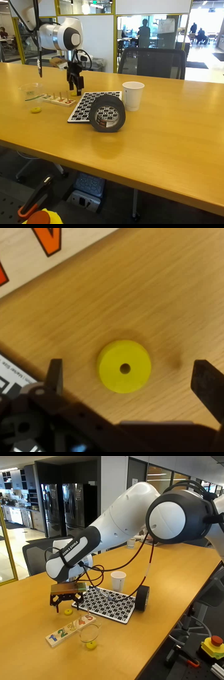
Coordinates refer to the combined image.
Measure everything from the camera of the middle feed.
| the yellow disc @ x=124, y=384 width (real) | 36 mm |
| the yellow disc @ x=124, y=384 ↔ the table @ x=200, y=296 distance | 75 mm |
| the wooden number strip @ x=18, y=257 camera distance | 136 mm |
